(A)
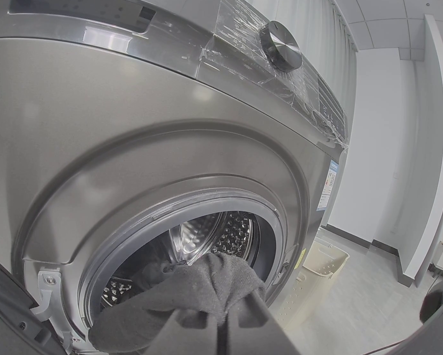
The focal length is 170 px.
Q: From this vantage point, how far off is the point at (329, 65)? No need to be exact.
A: 1252 millimeters.
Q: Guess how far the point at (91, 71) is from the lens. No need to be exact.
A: 77 millimeters.
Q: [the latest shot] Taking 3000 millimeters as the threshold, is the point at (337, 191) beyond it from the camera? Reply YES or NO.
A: NO.
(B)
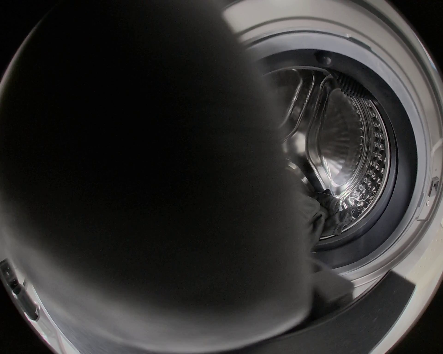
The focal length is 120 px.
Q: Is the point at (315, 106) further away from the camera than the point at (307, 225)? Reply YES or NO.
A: YES.
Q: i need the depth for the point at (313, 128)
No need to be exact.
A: 273 millimeters.
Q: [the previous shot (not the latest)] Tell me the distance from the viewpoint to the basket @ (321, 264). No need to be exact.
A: 778 millimeters.
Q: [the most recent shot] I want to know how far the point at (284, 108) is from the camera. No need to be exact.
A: 296 millimeters.
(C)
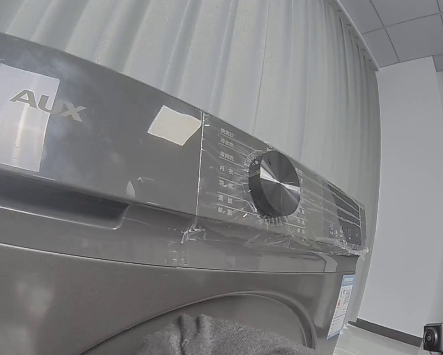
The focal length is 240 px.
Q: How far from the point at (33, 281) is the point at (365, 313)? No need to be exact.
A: 2715 millimeters.
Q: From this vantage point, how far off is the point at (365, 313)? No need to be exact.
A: 1940 millimeters.
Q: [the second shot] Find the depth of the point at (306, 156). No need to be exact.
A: 312 millimeters.
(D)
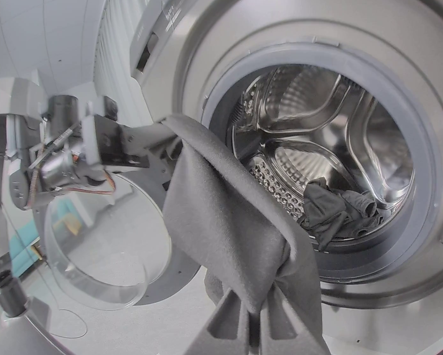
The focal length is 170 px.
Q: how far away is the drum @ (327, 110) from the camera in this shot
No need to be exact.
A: 332 millimeters.
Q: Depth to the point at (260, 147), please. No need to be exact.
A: 548 millimeters.
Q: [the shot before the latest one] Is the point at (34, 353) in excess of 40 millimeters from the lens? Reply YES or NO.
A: YES.
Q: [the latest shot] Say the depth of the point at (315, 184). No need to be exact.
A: 281 millimeters.
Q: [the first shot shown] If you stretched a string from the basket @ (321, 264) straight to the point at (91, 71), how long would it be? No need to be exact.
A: 1100 millimeters.
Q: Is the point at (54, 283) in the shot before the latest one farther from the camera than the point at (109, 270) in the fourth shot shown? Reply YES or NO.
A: NO.
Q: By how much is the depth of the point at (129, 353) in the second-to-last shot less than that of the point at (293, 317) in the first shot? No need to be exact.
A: 393 millimeters.
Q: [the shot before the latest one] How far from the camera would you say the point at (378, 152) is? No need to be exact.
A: 2234 millimeters.
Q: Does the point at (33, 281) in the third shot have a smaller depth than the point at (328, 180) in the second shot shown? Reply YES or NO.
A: YES.
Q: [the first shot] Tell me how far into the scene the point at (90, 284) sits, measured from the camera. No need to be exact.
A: 111 millimeters.
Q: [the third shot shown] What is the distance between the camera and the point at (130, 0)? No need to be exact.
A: 691 millimeters.
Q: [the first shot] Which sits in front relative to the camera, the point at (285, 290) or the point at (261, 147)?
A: The point at (261, 147).
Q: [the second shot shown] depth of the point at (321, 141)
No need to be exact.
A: 281 millimeters.
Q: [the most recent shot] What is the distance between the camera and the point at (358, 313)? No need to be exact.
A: 166 millimeters.
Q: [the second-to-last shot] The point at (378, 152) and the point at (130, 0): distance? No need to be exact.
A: 2478 millimeters.
